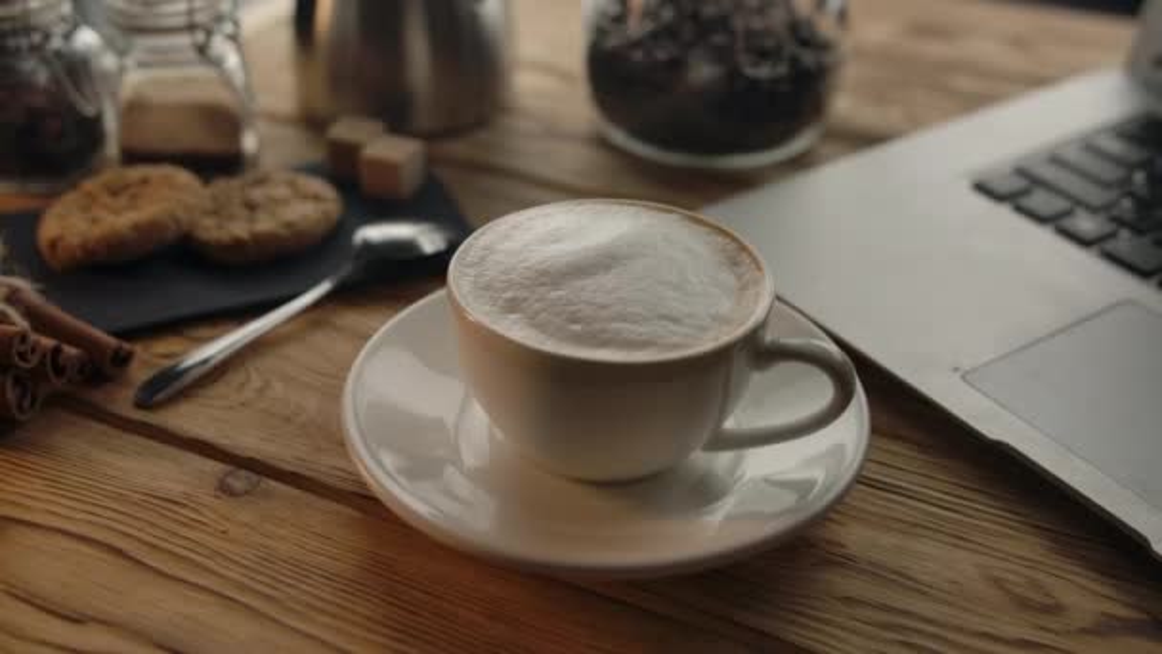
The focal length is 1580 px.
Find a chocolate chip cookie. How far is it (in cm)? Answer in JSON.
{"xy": [119, 217], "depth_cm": 57.1}
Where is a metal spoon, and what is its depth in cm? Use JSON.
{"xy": [364, 259], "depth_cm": 58.0}
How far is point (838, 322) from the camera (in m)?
0.545
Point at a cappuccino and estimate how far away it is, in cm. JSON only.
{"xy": [606, 282], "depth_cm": 44.8}
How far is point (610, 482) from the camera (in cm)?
46.4
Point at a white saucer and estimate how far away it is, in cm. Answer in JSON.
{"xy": [580, 517], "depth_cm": 45.1}
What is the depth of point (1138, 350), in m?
0.531
